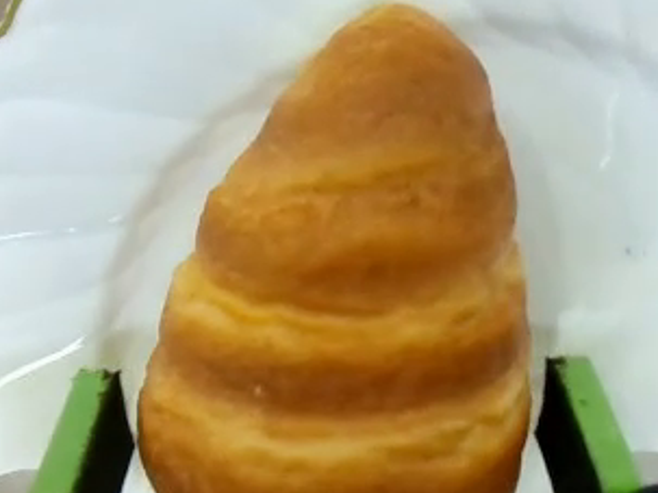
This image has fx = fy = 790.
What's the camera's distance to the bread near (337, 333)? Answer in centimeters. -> 11.5
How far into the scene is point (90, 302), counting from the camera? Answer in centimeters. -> 14.6
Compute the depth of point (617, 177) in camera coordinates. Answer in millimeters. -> 137
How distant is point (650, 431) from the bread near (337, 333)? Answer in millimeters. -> 90
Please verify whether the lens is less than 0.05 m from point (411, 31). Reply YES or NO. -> NO.
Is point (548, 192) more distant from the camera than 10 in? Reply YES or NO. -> NO.
